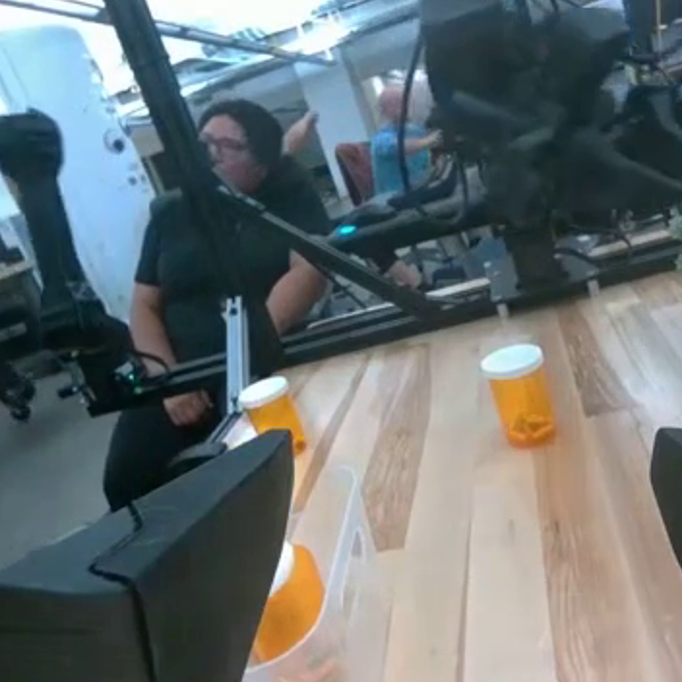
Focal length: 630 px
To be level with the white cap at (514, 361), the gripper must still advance 0.32m.
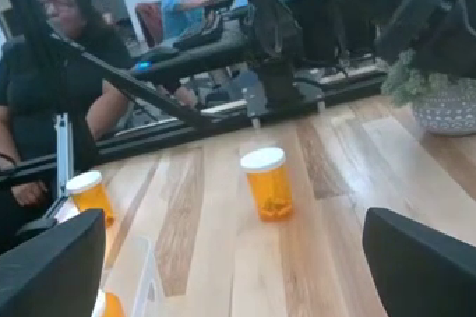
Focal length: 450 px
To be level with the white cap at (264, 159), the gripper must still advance 0.32m.
